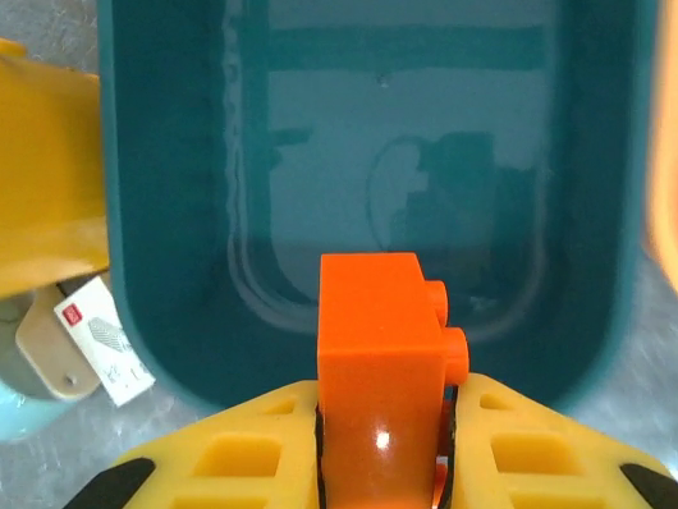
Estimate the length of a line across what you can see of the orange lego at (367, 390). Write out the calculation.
Physical size: about 1.9 cm
Edges: (319, 390), (443, 390)
Apparent size = 443 - 319 = 124 px
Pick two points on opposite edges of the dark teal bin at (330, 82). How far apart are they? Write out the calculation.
Physical size: about 16.2 cm
Edges: (106, 160), (644, 160)
Apparent size = 644 - 106 = 538 px
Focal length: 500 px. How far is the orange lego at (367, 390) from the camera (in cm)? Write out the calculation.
Depth = focal length * physical size / apparent size = 500 * 1.9 / 124 = 7.7 cm
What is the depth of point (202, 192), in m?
0.207
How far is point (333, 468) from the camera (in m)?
0.081
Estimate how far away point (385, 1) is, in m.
0.204
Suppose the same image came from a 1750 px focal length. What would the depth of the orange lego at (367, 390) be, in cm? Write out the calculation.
Depth = focal length * physical size / apparent size = 1750 * 1.9 / 124 = 26.8 cm
